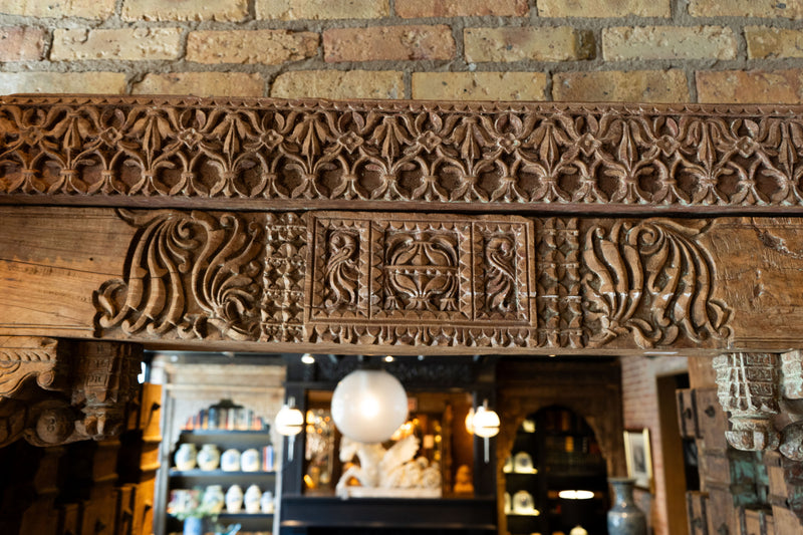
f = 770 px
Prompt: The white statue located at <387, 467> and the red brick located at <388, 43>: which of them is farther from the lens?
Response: the white statue

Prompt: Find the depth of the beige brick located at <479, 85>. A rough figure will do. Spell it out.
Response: four feet

